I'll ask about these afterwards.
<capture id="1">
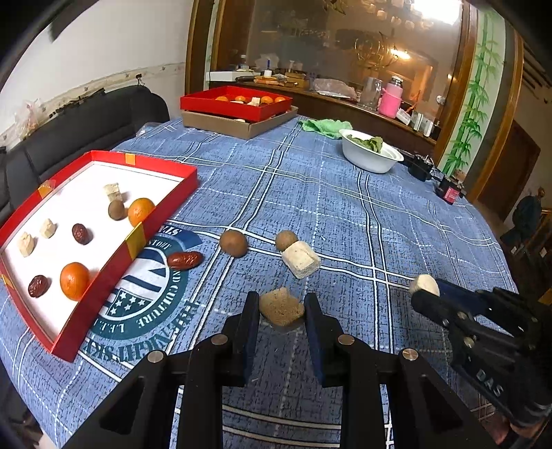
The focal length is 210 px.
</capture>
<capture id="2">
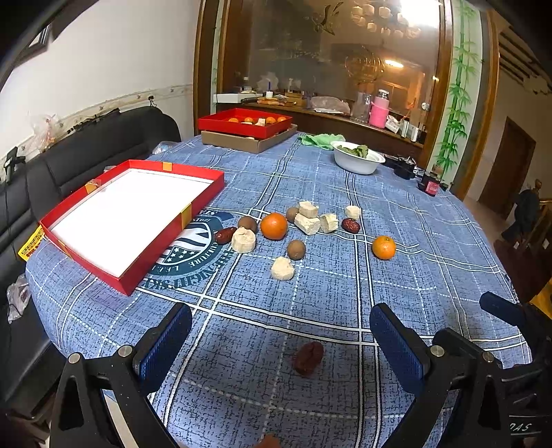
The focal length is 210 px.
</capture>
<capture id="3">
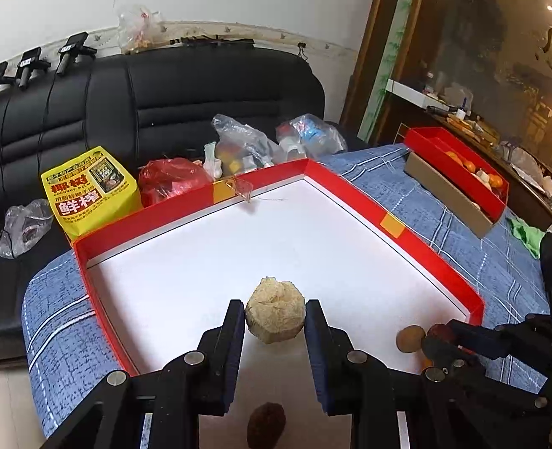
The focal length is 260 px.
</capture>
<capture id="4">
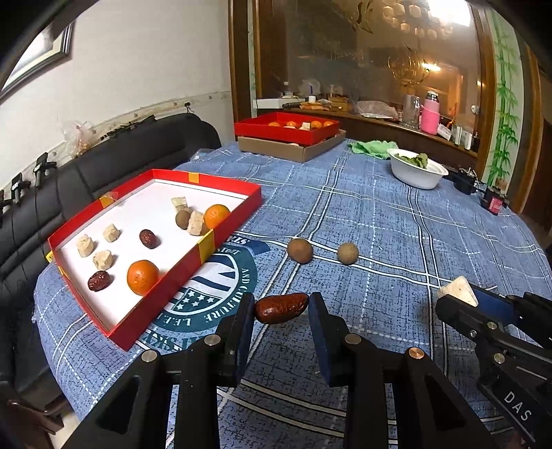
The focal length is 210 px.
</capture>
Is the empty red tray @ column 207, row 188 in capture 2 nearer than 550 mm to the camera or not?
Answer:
yes
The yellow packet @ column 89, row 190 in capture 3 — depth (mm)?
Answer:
About 545 mm from the camera.
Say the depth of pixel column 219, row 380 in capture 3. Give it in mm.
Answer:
Somewhere near 65 mm.
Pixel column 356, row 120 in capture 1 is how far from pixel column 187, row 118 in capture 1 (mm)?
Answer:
It's about 634 mm.
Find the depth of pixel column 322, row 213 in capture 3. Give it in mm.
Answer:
Pixel column 322, row 213 in capture 3 sits about 269 mm away.
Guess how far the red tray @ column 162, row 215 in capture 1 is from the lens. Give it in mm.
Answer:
Around 201 mm.
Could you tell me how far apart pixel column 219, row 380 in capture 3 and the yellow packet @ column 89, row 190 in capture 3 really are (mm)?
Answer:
Close to 685 mm.
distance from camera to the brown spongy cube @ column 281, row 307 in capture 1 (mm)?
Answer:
Close to 113 mm.
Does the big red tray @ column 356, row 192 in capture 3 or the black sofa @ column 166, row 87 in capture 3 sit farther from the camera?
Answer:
My answer is the black sofa.
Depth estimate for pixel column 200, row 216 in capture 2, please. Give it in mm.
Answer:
295 mm from the camera.
